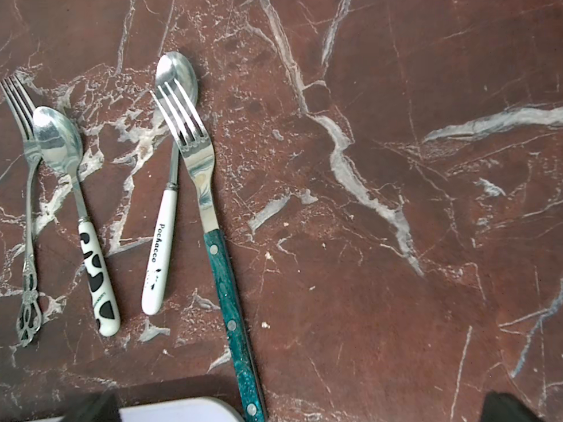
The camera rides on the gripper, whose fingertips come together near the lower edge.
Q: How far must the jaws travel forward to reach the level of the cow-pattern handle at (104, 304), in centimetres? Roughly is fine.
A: 14 cm
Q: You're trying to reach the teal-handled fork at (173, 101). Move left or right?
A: left
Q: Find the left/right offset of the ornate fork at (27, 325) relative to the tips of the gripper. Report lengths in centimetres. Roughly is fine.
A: left by 21 cm
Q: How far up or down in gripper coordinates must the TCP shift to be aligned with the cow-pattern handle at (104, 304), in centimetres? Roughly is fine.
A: down by 10 cm
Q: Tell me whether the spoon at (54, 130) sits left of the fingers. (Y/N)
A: Y
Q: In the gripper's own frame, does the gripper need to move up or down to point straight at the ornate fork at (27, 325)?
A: down
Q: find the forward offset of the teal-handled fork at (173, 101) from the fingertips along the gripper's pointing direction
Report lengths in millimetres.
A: 215 mm
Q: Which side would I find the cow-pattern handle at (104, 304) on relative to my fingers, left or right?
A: left
